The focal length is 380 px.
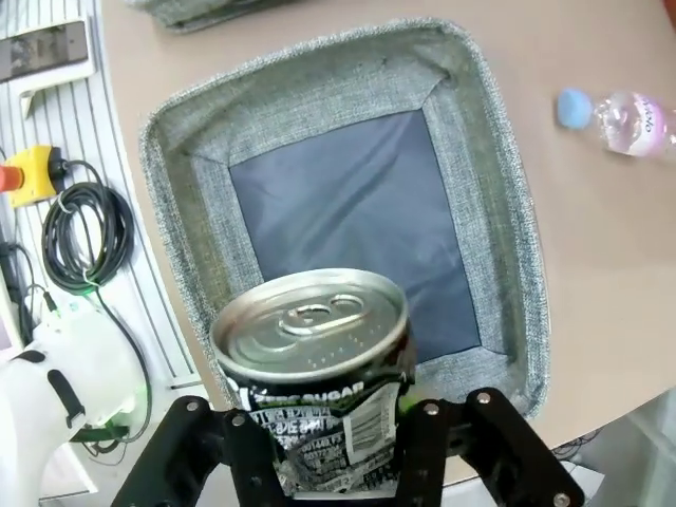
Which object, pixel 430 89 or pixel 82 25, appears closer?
pixel 430 89

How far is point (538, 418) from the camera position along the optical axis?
326mm

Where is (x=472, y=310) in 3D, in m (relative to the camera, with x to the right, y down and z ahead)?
(0.113, 0.042, 0.301)

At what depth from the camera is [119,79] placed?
0.29m

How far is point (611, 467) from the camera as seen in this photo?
1301 mm

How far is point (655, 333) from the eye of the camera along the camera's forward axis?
304mm

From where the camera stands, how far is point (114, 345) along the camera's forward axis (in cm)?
43.0

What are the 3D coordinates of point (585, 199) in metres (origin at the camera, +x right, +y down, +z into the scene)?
(0.221, -0.054, 0.285)

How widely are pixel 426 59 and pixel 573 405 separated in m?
0.35

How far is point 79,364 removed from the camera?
1.187 feet

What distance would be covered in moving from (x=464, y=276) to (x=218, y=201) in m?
0.21

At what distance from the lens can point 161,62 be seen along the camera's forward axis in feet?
0.93

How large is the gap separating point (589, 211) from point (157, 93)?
1.309 feet

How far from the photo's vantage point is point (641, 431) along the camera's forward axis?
126.0cm

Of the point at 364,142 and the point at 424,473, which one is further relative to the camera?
the point at 364,142

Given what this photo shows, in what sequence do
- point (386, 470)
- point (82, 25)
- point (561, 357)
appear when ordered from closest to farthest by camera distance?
point (386, 470)
point (561, 357)
point (82, 25)

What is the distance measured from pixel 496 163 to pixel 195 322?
222 millimetres

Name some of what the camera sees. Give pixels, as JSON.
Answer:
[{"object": "dark can", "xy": [312, 326]}]
